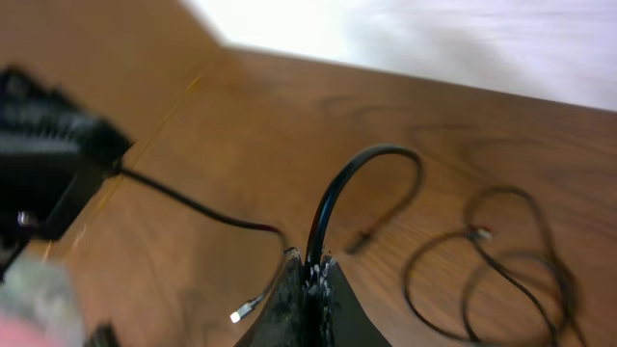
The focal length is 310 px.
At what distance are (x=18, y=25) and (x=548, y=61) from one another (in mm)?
984

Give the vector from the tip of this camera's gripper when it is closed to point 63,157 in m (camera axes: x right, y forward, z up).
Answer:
(-0.091, 0.022, 0.040)

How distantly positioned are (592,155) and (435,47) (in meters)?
0.244

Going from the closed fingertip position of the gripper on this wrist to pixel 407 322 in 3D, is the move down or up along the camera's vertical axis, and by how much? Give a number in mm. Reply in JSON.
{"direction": "down", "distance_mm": 155}

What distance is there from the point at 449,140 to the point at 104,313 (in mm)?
797

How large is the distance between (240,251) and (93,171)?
482 millimetres

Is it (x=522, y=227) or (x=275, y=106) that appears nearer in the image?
(x=522, y=227)

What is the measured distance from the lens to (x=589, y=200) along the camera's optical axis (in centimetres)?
35.5

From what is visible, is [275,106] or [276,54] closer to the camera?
[275,106]

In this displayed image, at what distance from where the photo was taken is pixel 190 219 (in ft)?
2.278

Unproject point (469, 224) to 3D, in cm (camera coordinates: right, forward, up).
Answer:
(21.4, 40.8, -6.9)

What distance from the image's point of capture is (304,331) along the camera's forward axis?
64 millimetres

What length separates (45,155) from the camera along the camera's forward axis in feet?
0.382

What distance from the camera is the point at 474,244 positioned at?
393mm

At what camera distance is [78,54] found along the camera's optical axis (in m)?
0.761

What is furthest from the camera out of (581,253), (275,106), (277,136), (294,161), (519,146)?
(275,106)

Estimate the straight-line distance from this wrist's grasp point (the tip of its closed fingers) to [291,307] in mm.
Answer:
27

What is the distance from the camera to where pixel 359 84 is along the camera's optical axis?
0.621 m

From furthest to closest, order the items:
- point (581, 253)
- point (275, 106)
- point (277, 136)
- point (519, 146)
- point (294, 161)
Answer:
point (275, 106), point (277, 136), point (294, 161), point (519, 146), point (581, 253)

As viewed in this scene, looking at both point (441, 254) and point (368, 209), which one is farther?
point (368, 209)

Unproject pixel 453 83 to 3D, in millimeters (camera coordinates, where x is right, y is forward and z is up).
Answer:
(244, 513, 146)

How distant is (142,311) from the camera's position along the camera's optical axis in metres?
0.640

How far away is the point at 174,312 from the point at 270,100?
1.611ft

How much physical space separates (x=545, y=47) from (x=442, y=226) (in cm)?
24.7

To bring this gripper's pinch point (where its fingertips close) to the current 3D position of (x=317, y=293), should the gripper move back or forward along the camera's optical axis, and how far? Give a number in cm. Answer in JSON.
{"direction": "back", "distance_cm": 1.9}

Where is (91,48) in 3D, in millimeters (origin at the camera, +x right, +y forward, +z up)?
(-534, 772, 307)

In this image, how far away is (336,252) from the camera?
0.483 metres
